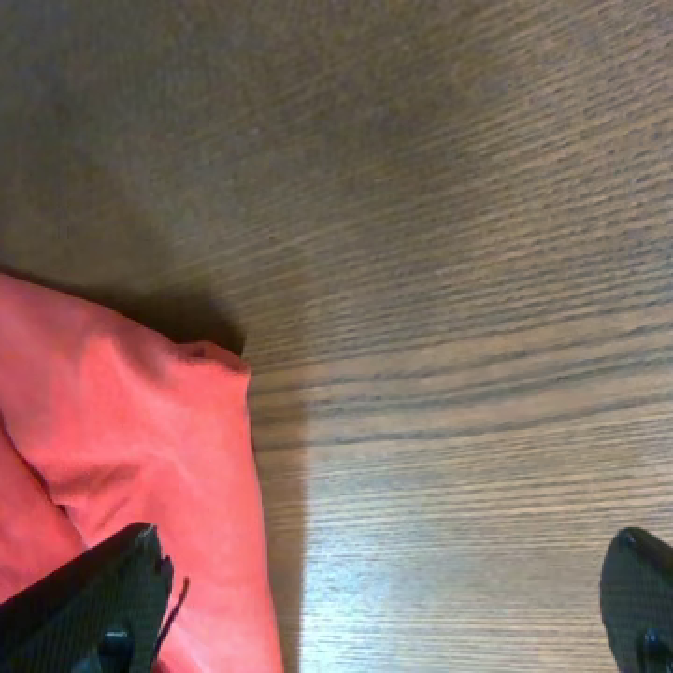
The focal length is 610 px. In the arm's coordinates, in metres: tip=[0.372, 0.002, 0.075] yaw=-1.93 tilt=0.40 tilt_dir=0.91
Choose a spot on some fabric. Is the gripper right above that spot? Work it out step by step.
Fabric: at (12, 427)
Where the gripper would land: (497, 374)
Gap right in the picture ≈ -0.160 m
Gap up in the picture ≈ -0.033 m
Picture right, in the arm's axes = (cos(yaw), sin(yaw)) = (cos(-1.93), sin(-1.93)) = (-0.352, -0.936)
Picture up, in the arm's axes = (-sin(yaw), cos(yaw)) = (0.936, -0.352)
Move = gap right × picture right + gap up × picture up = -0.160 × (-0.352, -0.936) + (-0.033) × (0.936, -0.352) = (0.025, 0.161) m
Goal = tip + move = (0.372, 0.002) + (0.025, 0.161) = (0.397, 0.163) m
Distance to move = √(0.025² + 0.161²) = 0.163 m
Lined up (within 0.02 m)? 0.163 ≥ 0.02, so no
